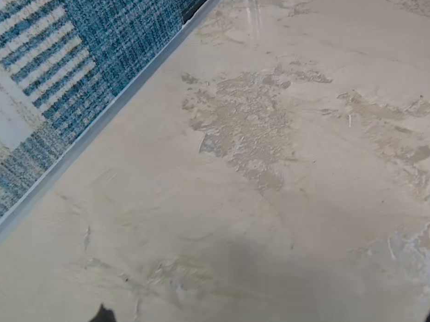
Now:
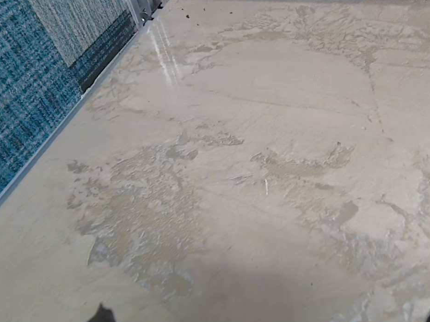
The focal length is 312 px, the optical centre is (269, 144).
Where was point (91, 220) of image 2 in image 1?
[201, 121]
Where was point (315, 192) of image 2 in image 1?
[393, 133]
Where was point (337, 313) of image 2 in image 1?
[402, 227]
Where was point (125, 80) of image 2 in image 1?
[228, 14]
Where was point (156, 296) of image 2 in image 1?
[253, 184]
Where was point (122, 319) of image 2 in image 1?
[225, 195]
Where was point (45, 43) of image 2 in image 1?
out of view
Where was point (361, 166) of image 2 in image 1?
out of view
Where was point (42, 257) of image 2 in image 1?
[164, 140]
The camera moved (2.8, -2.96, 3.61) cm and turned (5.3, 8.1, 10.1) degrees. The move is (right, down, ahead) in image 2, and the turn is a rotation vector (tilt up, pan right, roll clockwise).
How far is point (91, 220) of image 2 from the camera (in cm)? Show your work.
Same point in image 1: (201, 121)
Lens distortion: small, but non-square pixels can throw off triangulation
Estimated depth ≈ 20.8 cm
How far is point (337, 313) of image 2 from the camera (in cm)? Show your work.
Same point in image 1: (402, 227)
Lens distortion: small, but non-square pixels can throw off triangulation
Estimated depth ≈ 16.1 cm
